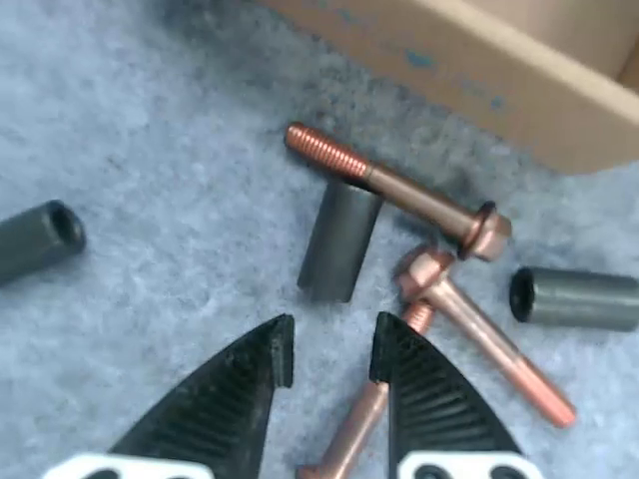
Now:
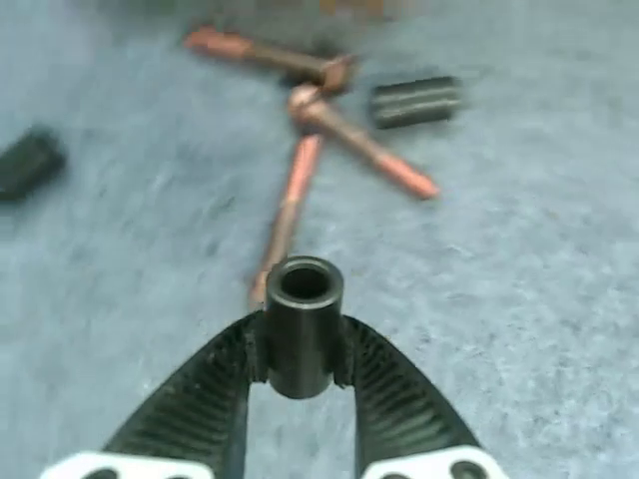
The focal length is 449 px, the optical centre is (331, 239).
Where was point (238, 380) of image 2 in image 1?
on the gripper
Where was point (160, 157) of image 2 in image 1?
[217, 273]
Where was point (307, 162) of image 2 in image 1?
hidden
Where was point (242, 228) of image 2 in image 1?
[303, 395]
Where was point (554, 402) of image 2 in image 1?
out of view
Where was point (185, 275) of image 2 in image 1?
hidden
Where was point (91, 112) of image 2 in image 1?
[137, 188]
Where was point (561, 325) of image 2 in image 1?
out of view
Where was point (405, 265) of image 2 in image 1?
out of view
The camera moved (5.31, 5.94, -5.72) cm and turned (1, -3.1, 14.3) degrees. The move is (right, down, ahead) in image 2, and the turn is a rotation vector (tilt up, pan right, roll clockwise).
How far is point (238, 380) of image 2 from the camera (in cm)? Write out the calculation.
Same point in image 1: it moves with the camera, so can't triangulate
Depth ~ 9.6 cm
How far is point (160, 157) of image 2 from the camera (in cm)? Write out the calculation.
Same point in image 1: (217, 273)
Lens distortion: small
Corrected for the turn = (217, 273) rotated by (-1, 3.1, -14.3) degrees = (255, 304)
Parallax in y = 304 - 157 = 147 px
Pixels from centre = 304 - 239 = 65 px
Depth = (focal length * move down - pixels from centre * move ahead) / parallax = (449 * 5.94 - 65 * (-5.72)) / 147 = (2667.06 - (-371.8)) / 147 = 3038.86 / 147 = 20.7 cm
